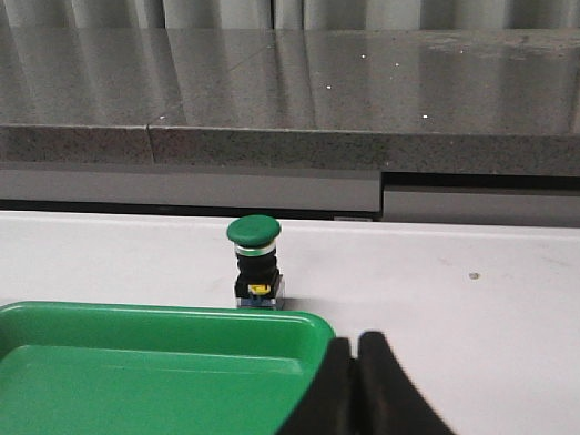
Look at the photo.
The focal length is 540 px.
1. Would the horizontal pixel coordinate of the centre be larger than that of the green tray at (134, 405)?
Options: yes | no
yes
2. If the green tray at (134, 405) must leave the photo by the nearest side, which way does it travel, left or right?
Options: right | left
left
